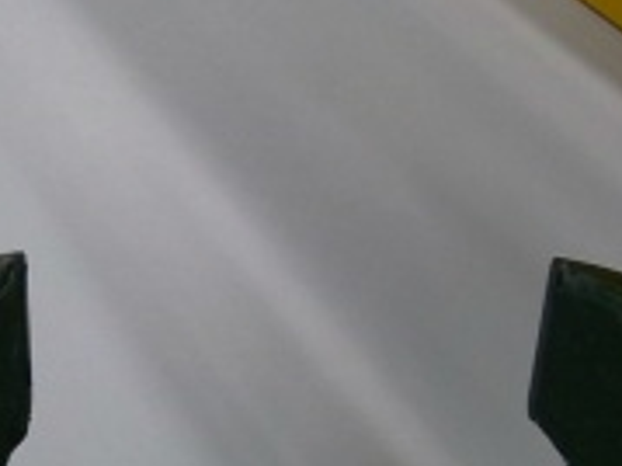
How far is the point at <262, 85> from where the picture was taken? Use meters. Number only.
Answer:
0.23
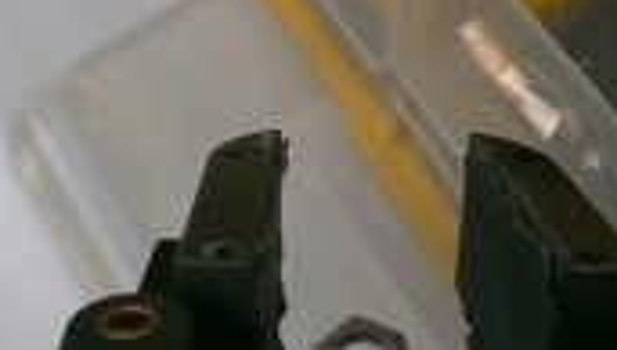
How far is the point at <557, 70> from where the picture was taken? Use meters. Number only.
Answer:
0.13
